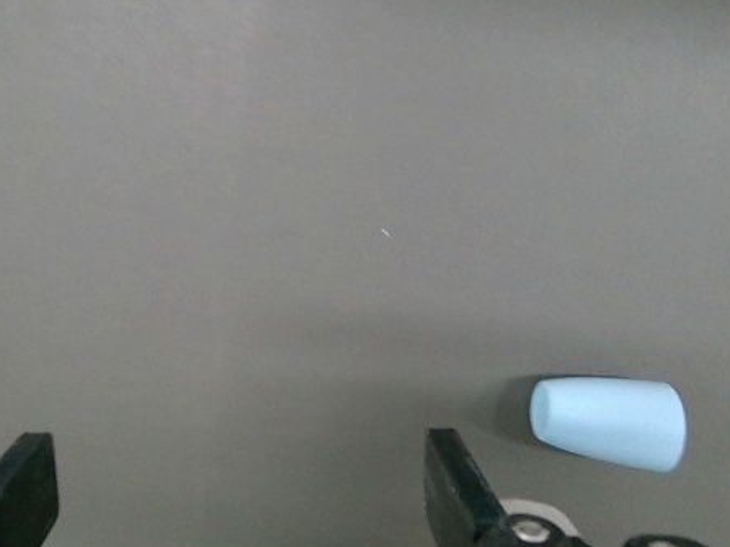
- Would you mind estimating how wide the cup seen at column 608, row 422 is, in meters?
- The cup seen at column 608, row 422 is approximately 0.072 m in width.
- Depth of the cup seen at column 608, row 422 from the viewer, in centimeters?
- The camera is separated from the cup seen at column 608, row 422 by 52.6 cm.
